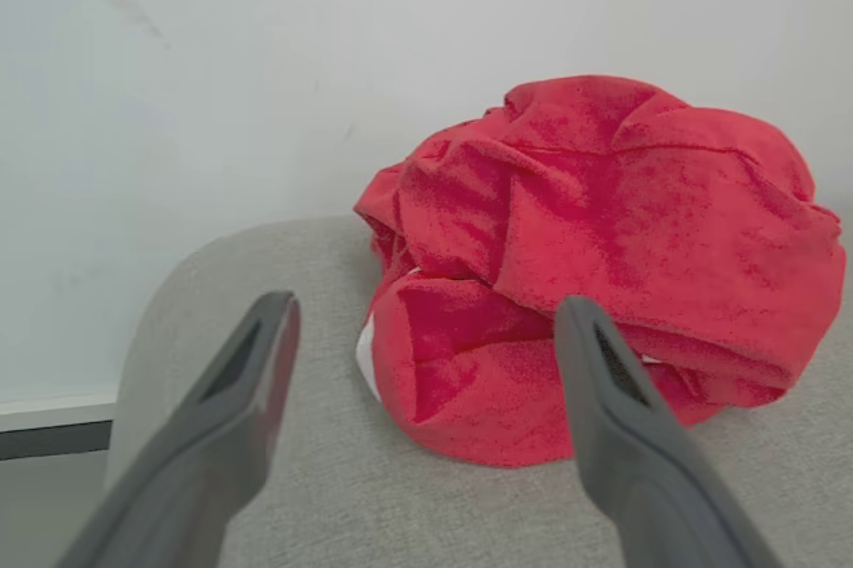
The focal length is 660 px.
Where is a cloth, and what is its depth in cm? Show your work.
Location: (613, 194)
Edge pixels: (369, 316), (811, 201)
Apparent size = sqrt((811 - 369)**2 + (316 - 201)**2) = 457 px
Physical size ~ 17.2 cm
Distance = focal length * physical size / apparent size = 660 * 17.2 / 457 = 24.8 cm
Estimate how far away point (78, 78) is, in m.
0.469
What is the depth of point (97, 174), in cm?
51.2
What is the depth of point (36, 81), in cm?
46.2
